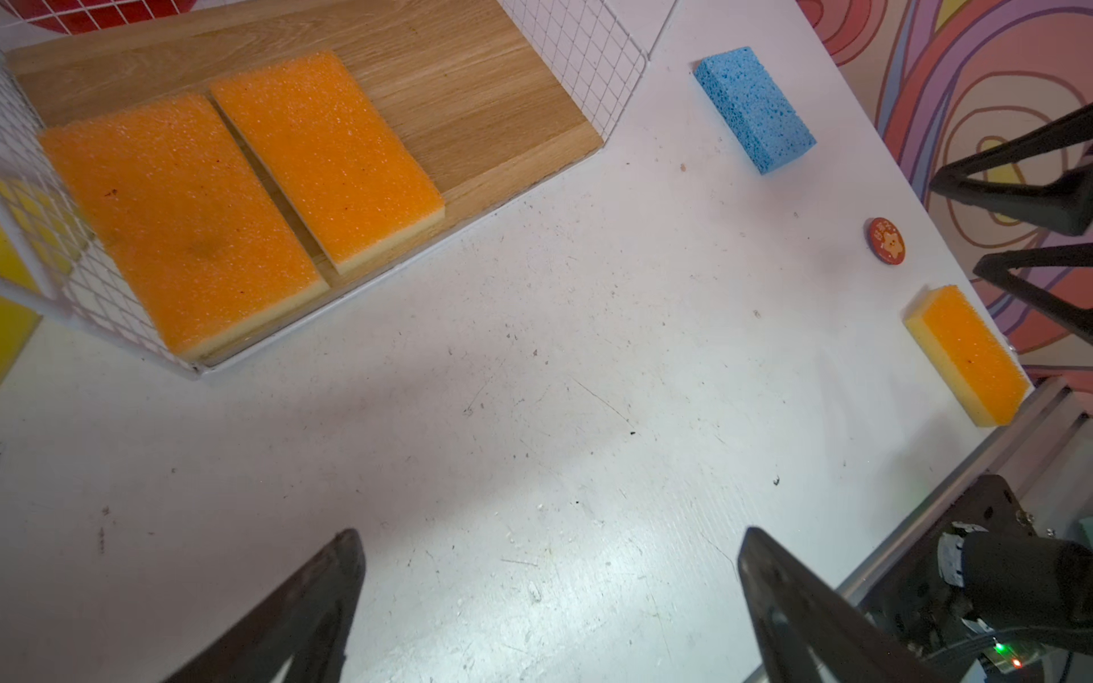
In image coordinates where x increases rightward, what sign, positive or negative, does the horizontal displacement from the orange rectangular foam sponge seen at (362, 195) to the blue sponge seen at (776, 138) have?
Positive.
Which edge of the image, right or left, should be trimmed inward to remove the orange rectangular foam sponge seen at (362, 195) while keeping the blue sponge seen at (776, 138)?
Left.
